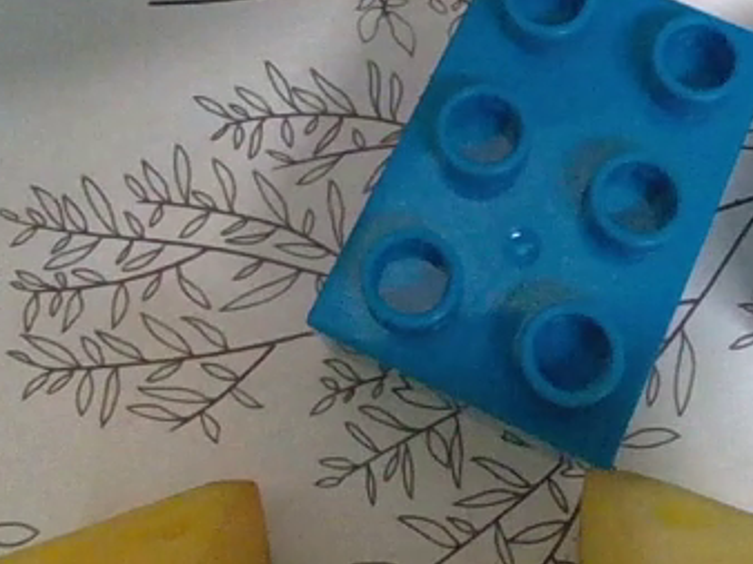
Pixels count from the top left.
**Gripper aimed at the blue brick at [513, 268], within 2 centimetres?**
no

